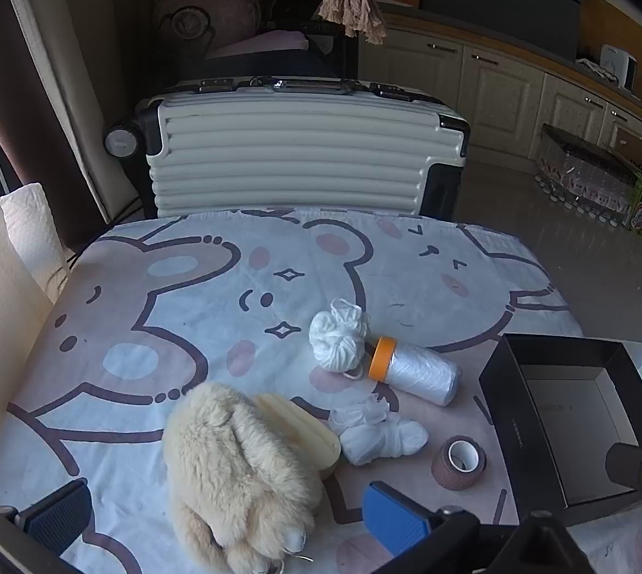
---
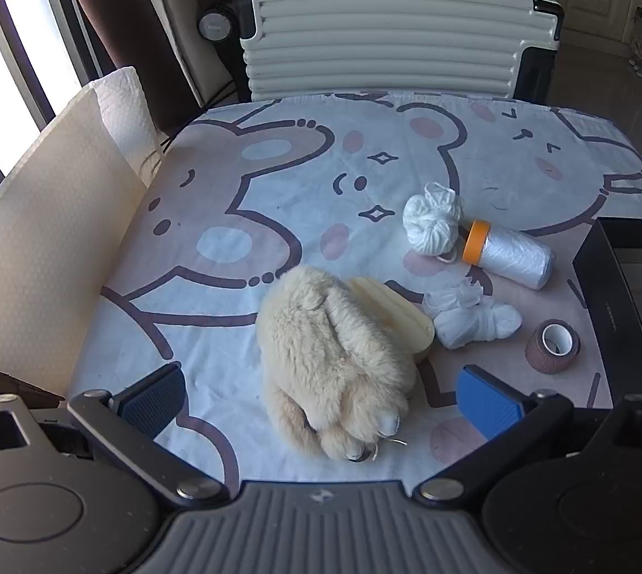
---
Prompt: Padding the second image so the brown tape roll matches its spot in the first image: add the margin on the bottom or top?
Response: top

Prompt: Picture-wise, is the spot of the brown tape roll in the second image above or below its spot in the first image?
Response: above

